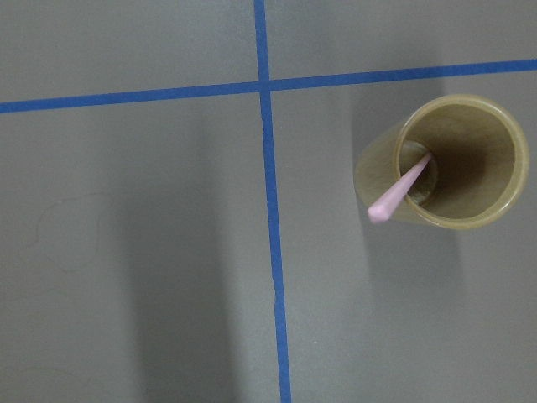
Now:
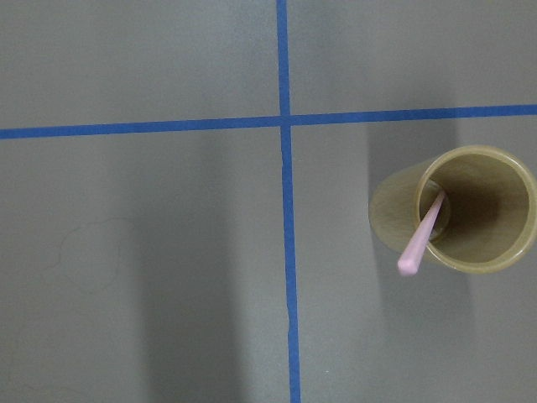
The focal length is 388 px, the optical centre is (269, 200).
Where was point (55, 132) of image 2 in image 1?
[26, 106]
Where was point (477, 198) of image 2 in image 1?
[463, 157]
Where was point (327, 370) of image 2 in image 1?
[316, 341]
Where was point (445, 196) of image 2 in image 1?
[431, 158]
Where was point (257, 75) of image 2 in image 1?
[233, 38]
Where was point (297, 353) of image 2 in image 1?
[284, 325]
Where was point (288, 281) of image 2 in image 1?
[272, 252]
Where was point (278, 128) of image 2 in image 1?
[257, 93]
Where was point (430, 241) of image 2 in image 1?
[417, 203]
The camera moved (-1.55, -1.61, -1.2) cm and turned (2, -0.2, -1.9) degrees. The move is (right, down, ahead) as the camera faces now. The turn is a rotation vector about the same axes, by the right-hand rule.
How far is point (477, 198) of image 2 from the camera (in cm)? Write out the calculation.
Match in image 1: (463, 157)
Lens distortion: small
With the camera's turn undone = (463, 157) rotated by (-2, 0.2, 1.9) degrees = (465, 177)
Shift in y = 177 - 198 = -21 px
Pixels from centre = 177 - 200 = -23 px
Depth = (focal length * move down - pixels from centre * move ahead) / shift = (388 * (-1.61) - (-23) * (-1.2)) / (-21) = (-624.68 - 27.6) / (-21) = -652.28 / (-21) = 31.1 cm
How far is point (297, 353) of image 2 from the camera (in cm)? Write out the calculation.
Match in image 1: (284, 325)
Lens distortion: small
With the camera's turn undone = (284, 325) rotated by (-2, 0.2, 1.9) degrees = (281, 341)
Shift in x = 281 - 297 = -16 px
Pixels from centre = 281 - 269 = 12 px
Depth = (focal length * move right - pixels from centre * move ahead) / shift = (388 * (-1.55) - 12 * (-1.2)) / (-16) = (-601.4 - (-14.4)) / (-16) = -587 / (-16) = 36.7 cm
